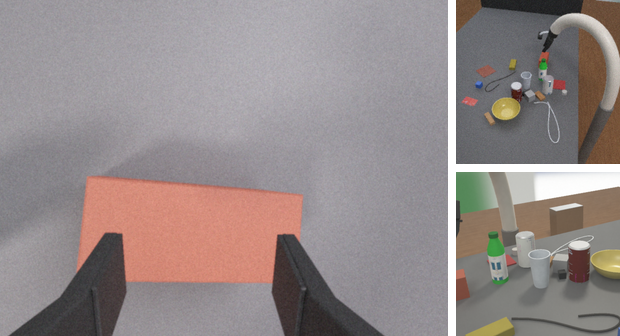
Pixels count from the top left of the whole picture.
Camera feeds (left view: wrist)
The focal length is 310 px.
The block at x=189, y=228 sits 181 millimeters from the camera.
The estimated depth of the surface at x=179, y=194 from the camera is 179 millimeters.
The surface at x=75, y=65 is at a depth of 231 millimeters.
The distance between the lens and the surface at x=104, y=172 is 236 millimeters.
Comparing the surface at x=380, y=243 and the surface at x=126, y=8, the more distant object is the surface at x=380, y=243.
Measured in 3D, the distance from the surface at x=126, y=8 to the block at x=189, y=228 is 182 millimeters.
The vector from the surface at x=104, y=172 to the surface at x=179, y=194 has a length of 87 millimeters.
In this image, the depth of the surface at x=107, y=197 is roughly 168 millimeters.
